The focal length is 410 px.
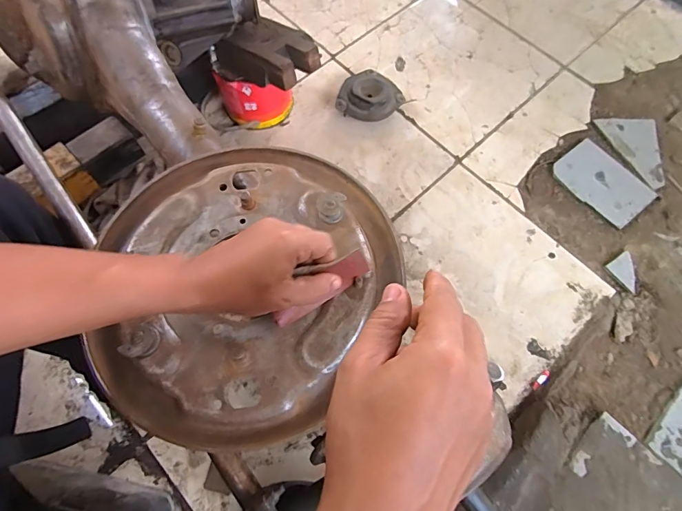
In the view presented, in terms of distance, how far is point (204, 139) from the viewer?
1.627ft

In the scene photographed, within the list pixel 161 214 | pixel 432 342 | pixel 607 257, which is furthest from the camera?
pixel 607 257

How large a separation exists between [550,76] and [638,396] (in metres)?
0.73

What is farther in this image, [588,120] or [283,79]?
[588,120]

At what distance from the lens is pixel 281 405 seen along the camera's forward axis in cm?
35.3

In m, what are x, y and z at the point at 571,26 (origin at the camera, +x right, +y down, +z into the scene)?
(0.577, -0.574, 1.030)

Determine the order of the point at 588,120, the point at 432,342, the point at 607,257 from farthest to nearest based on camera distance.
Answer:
the point at 588,120, the point at 607,257, the point at 432,342

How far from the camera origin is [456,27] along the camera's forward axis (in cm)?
105.4

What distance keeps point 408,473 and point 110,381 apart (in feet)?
1.01

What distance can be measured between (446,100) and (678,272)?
590mm

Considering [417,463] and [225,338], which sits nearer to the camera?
[417,463]

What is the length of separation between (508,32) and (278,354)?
1061mm

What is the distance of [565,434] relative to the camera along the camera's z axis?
26.22 inches

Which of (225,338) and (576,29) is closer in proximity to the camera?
(225,338)

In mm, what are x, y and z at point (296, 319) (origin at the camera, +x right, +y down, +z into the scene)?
(-40, 59, 374)

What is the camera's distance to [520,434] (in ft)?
2.18

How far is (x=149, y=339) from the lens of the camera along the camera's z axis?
0.36 m

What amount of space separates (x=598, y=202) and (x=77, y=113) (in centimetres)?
102.3

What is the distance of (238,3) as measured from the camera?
688mm

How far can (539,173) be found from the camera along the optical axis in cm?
88.0

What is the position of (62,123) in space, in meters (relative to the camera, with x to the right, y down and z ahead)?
(-0.499, -0.236, 0.736)

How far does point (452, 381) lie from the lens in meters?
0.18

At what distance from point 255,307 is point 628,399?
2.317 feet
